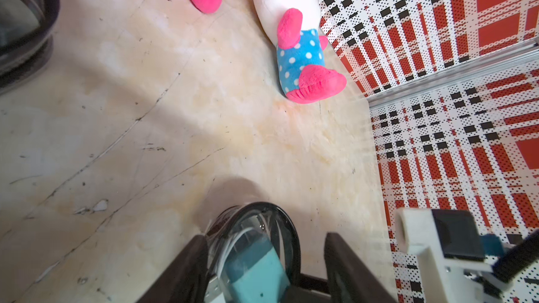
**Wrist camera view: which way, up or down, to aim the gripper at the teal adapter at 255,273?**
down

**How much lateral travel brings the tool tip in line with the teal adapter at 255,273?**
left by 0.7cm

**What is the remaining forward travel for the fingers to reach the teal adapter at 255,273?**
2.4cm

